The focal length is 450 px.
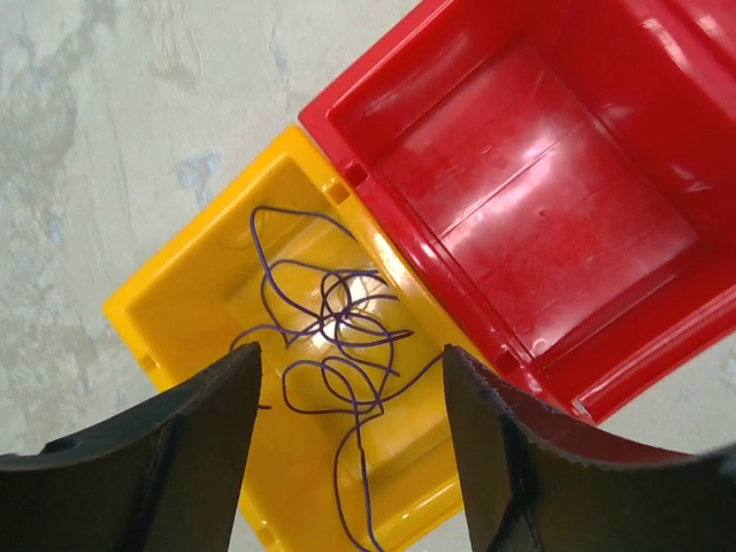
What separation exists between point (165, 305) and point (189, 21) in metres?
0.180

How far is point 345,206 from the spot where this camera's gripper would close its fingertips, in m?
0.057

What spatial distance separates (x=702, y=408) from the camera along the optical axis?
0.217 metres

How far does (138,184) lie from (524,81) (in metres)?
0.236

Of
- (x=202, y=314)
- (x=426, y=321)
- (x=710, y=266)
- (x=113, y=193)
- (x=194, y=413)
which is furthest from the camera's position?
(x=113, y=193)

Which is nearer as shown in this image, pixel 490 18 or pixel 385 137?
pixel 490 18

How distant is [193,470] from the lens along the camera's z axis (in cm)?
9.0

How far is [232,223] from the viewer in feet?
0.630

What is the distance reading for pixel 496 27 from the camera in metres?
0.194

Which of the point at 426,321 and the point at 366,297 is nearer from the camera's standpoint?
the point at 426,321

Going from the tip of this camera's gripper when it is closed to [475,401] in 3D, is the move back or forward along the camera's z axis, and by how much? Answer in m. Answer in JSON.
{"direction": "back", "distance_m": 0.045}

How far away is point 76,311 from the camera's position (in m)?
0.295

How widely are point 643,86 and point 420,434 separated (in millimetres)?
192

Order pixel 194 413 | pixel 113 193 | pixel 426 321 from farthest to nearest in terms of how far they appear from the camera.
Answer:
pixel 113 193, pixel 426 321, pixel 194 413

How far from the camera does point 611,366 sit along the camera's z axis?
7.35 inches

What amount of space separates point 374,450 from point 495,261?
123 mm

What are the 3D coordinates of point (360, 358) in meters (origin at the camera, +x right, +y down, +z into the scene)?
(-0.008, 0.044, 0.249)

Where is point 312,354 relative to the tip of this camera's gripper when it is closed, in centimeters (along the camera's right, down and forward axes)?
(-2.8, 1.8, 10.7)

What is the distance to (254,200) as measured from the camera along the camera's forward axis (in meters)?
0.187

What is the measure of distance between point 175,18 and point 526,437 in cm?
30.8

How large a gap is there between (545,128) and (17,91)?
33.9 centimetres

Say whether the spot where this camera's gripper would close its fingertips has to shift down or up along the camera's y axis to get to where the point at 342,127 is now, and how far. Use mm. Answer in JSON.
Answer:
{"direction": "up", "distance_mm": 85}

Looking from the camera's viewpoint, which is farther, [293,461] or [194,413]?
[293,461]

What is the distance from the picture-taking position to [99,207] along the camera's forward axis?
0.288m

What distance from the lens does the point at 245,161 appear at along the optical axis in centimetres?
26.4

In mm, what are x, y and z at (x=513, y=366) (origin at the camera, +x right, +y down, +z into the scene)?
(49, 31, 159)

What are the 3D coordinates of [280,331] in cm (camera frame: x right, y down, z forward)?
(-5.5, 3.0, 25.9)
